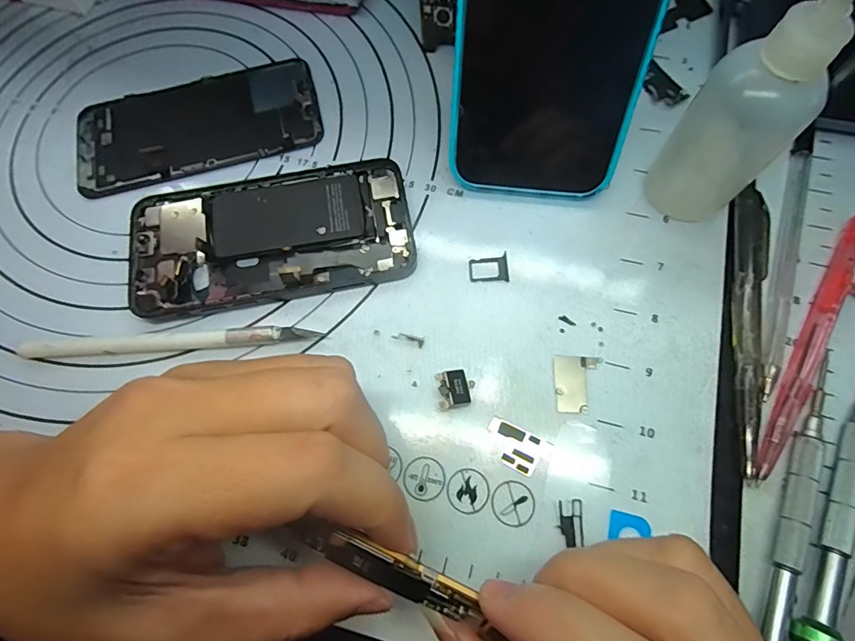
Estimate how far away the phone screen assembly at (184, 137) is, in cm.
24.4
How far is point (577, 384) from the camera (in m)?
0.191
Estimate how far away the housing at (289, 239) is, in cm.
21.7
